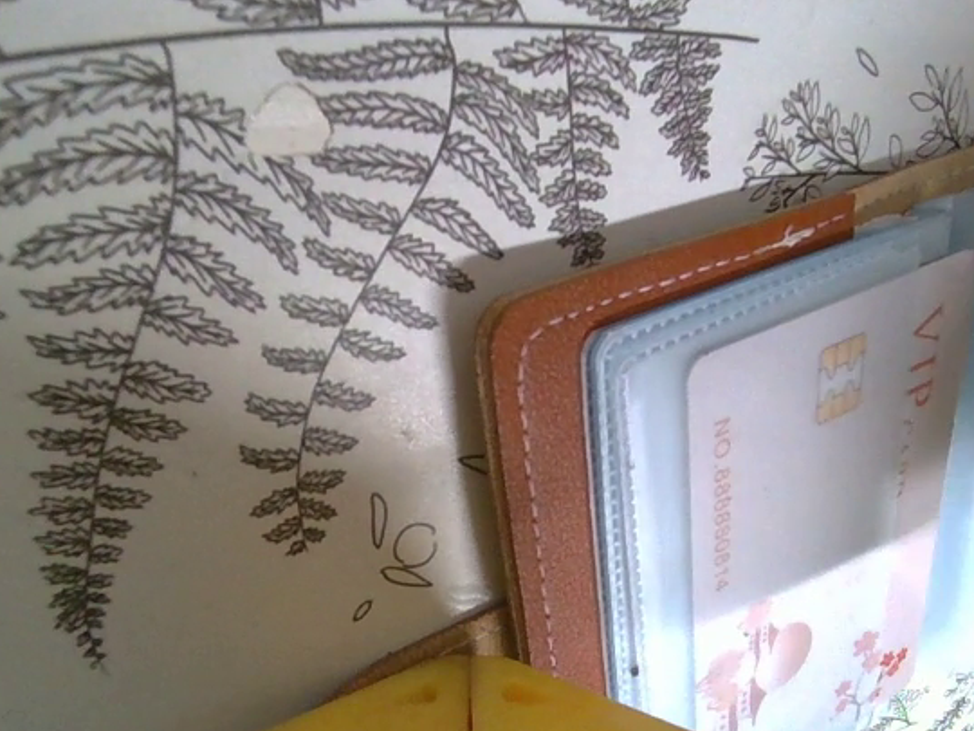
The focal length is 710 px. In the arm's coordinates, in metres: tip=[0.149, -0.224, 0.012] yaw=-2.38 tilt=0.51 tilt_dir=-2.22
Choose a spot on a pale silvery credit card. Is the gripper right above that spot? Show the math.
Pale silvery credit card: at (823, 412)
Going straight down, the gripper lands at: (462, 680)
Gap right in the picture ≈ 0.051 m
Gap up in the picture ≈ 0.033 m
Picture right, in the arm's axes = (cos(yaw), sin(yaw)) = (cos(-2.38), sin(-2.38)) = (-0.724, -0.690)
Picture up, in the arm's axes = (-sin(yaw), cos(yaw)) = (0.690, -0.724)
Move = gap right · picture right + gap up · picture up = 0.051 · (-0.724, -0.690) + 0.033 · (0.690, -0.724) = (-0.014, -0.059) m
New position = tip + move = (0.149, -0.224) + (-0.014, -0.059) = (0.135, -0.283) m
Length of the move = √((-0.014)² + (-0.059)²) = 0.061 m
Lined up (within 0.02 m)? 0.061 ≥ 0.02, so no
